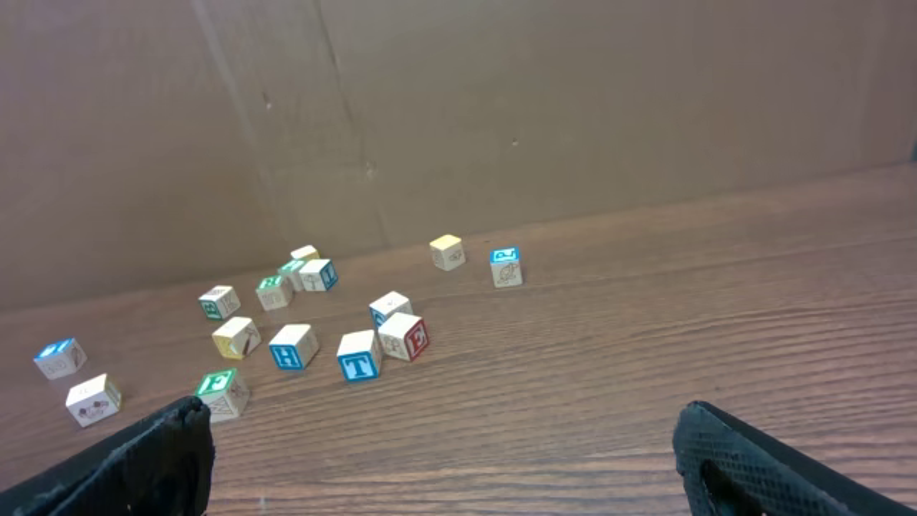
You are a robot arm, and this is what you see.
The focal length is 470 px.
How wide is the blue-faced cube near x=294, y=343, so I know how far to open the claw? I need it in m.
0.044
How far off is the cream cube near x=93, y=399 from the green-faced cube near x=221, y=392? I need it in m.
0.144
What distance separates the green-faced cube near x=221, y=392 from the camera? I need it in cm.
38.4
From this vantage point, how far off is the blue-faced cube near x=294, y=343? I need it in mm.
427
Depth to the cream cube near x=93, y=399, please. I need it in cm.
42.3
